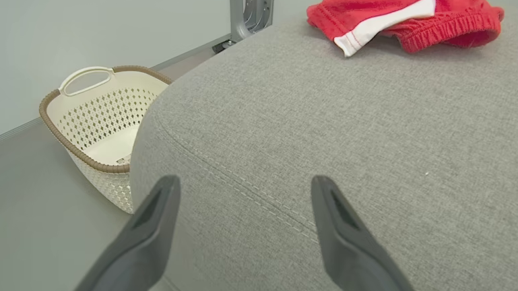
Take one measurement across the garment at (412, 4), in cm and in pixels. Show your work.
Physical size ≈ 15.6 cm
Edge pixels: (307, 11), (486, 0)
Size in pixels = √((486 - 307)² + (11 - 0)²) = 179 px
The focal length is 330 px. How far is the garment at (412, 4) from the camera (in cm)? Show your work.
Depth = focal length · physical size / size in pixels = 330 · 15.6 / 179 = 28.8 cm
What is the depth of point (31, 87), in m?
0.66
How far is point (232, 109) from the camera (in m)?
0.27
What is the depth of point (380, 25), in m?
0.28
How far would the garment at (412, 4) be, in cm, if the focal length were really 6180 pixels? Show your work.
Depth = focal length · physical size / size in pixels = 6180 · 15.6 / 179 = 538.6 cm
